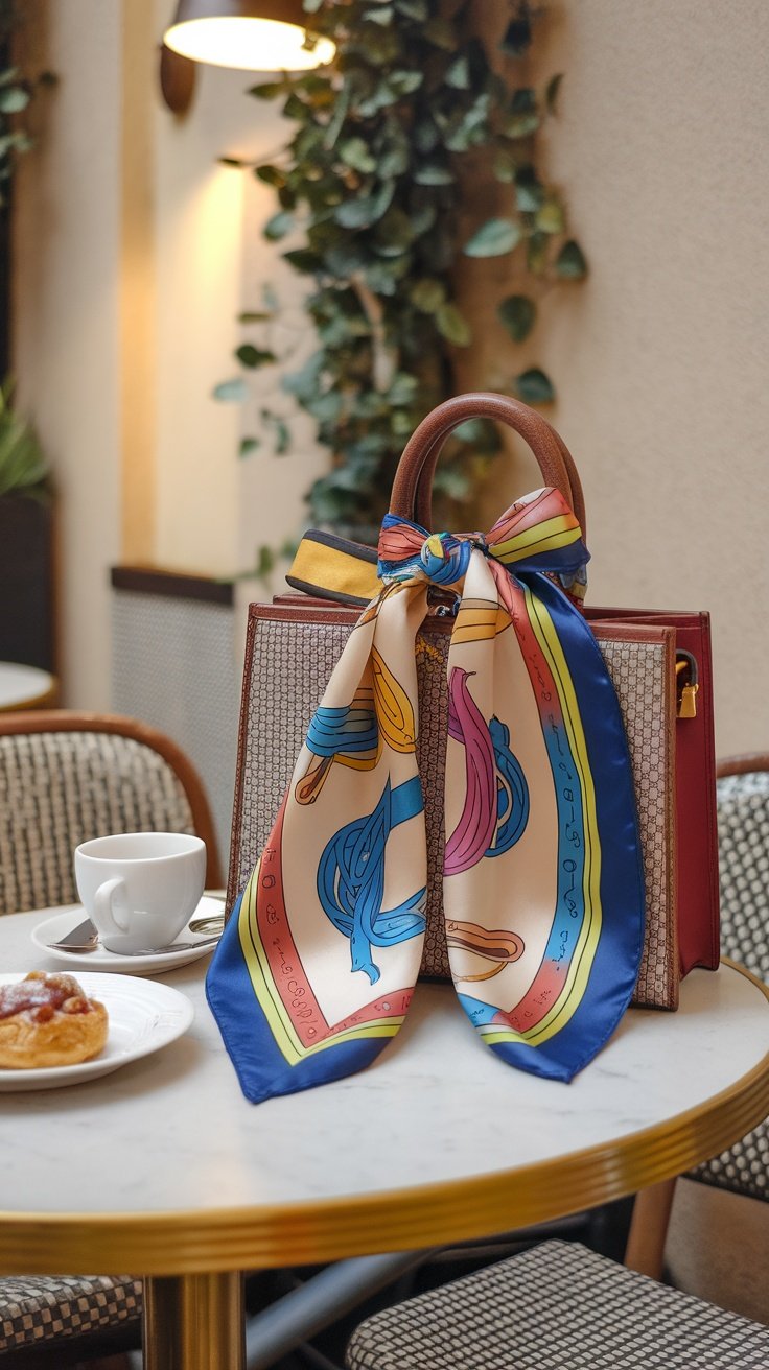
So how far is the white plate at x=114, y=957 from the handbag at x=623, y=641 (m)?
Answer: 0.43 metres
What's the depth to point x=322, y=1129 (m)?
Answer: 1.23 metres
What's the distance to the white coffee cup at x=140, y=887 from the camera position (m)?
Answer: 1.47 metres
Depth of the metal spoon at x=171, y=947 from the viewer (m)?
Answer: 1.52 metres
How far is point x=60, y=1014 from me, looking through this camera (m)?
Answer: 1.29 metres
